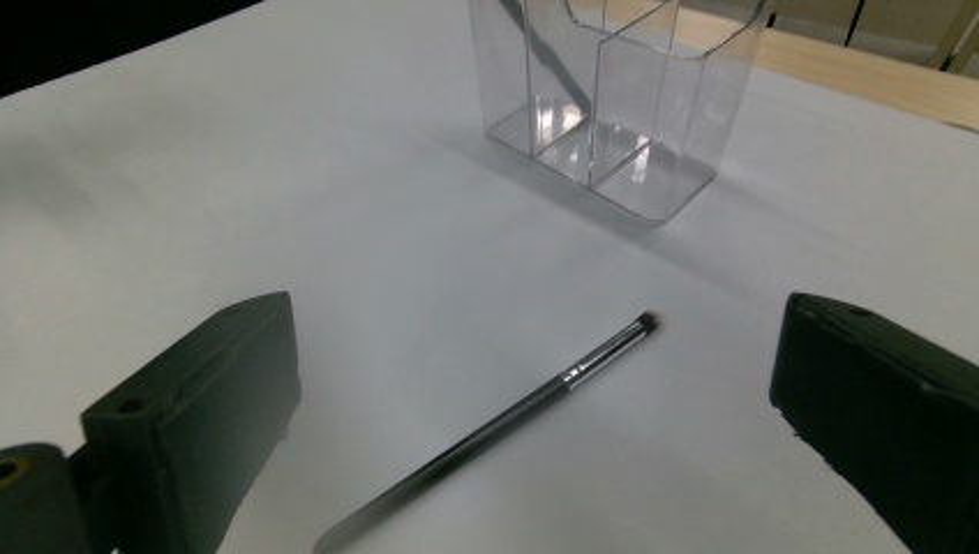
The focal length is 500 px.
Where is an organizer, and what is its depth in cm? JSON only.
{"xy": [613, 75], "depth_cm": 20.6}
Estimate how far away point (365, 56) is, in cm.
38.8
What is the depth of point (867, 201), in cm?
23.9
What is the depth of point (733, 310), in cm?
20.8
